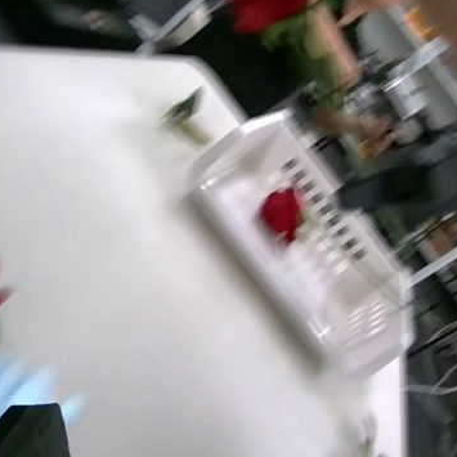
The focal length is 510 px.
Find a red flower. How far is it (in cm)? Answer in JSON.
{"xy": [283, 213], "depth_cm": 75.5}
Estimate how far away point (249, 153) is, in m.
0.890
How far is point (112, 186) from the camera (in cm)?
55.1
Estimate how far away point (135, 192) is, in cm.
58.2
